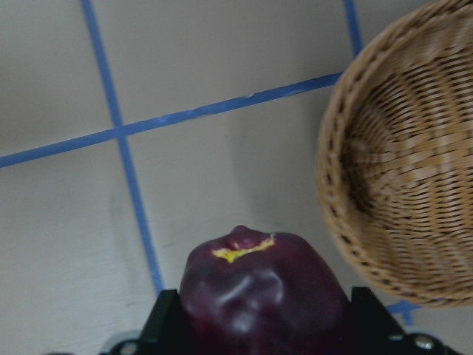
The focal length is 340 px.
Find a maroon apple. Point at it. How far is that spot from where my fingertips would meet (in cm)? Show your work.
Where the fingertips would meet: at (263, 302), depth ~ 16.0 cm
Maroon apple: at (260, 295), depth ~ 13.2 cm
Forward = object depth - fingertip depth = 13.2 - 16.0 = -2.8 cm
Right of the fingertips ~ -0.3 cm
Down from the fingertips ~ -1.3 cm
Straight-line distance = sqrt(forward**2 + right**2 + down**2) = sqrt((-2.8)**2 + (-0.3)**2 + (-1.3)**2) = 3.1 cm
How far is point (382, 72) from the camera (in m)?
0.292
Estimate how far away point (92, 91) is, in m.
0.319
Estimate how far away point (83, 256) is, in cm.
33.5
